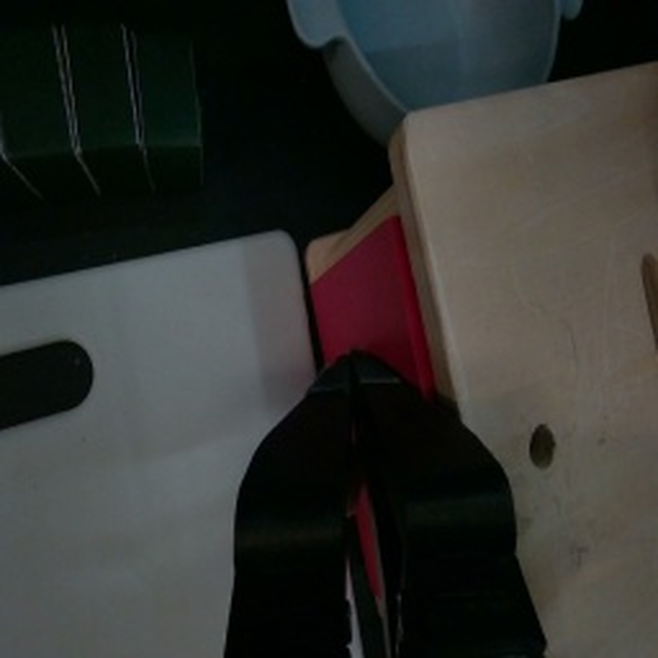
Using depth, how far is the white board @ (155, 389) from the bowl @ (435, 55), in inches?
about 8.9in
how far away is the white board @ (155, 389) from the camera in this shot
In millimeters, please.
about 194mm
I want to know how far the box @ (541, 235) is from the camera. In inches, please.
about 4.4in
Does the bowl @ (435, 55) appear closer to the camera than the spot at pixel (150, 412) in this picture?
no
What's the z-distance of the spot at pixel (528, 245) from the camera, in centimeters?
about 10.9cm
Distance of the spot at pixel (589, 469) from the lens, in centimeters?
about 11.1cm
